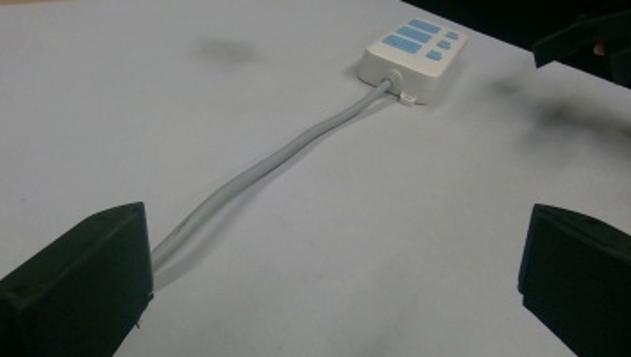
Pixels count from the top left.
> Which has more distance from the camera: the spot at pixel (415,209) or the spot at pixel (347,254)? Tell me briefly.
Farther: the spot at pixel (415,209)
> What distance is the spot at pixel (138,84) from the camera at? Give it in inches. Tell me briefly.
The spot at pixel (138,84) sits about 11.2 inches away.
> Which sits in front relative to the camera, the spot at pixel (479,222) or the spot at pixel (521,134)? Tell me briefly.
It's the spot at pixel (479,222).
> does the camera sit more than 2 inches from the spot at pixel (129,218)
Yes.
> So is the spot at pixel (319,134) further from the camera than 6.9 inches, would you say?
Yes.
